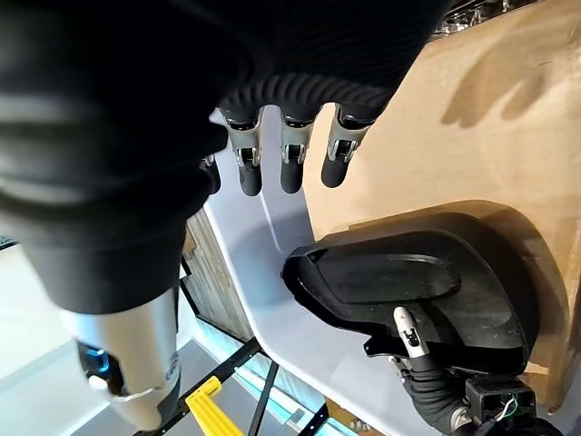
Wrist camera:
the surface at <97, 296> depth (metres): 0.060
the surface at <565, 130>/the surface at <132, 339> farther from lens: surface at <565, 130>
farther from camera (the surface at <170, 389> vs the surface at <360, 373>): surface at <360, 373>
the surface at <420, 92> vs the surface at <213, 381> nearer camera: surface at <420, 92>
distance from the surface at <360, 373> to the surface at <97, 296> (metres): 0.338
